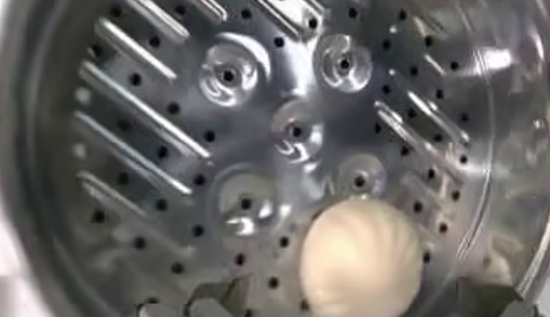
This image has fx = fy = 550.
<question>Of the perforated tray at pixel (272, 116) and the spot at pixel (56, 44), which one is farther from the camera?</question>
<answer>perforated tray at pixel (272, 116)</answer>
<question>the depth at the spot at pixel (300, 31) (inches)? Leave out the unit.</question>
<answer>13.0</answer>
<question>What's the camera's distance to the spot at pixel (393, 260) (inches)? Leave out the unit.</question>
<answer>11.8</answer>
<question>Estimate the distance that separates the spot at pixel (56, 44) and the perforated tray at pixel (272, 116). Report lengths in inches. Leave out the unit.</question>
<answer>4.7</answer>
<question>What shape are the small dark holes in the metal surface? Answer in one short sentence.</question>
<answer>The small holes are round.</answer>
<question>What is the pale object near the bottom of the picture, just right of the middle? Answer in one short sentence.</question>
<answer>It is a cream-colored bun with pleats, like a baozi.</answer>
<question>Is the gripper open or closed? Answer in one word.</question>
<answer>Open</answer>
